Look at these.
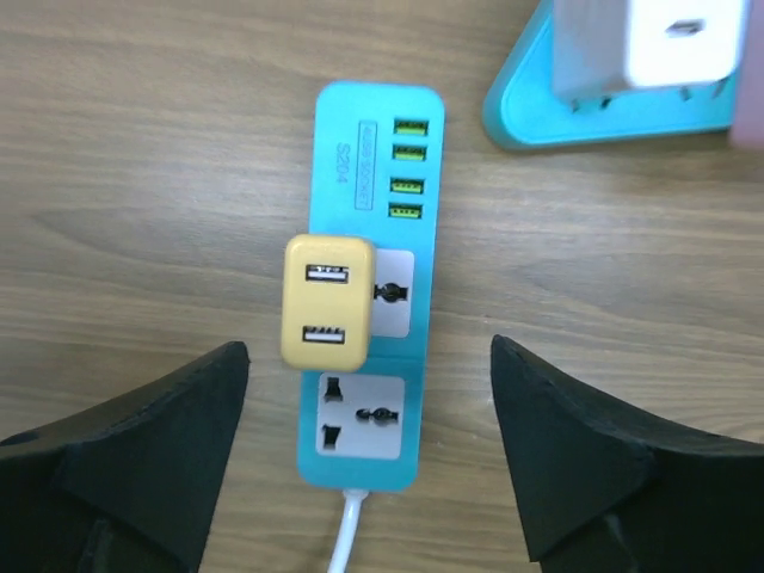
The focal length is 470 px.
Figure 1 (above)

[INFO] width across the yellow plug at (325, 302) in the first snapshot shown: 2.6 centimetres
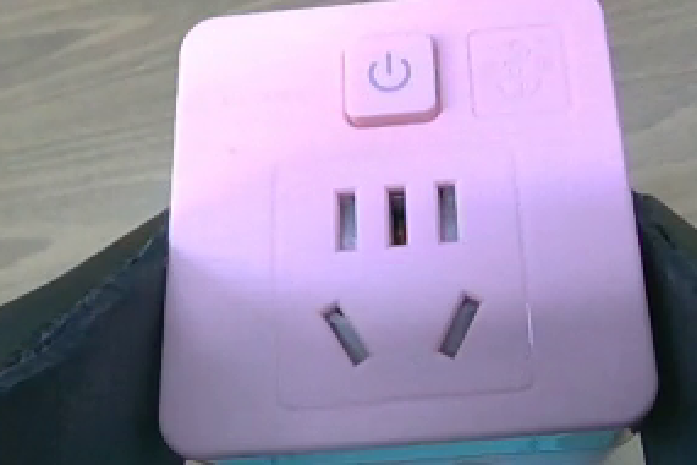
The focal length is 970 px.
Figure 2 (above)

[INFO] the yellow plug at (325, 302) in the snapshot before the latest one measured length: 3.9 centimetres
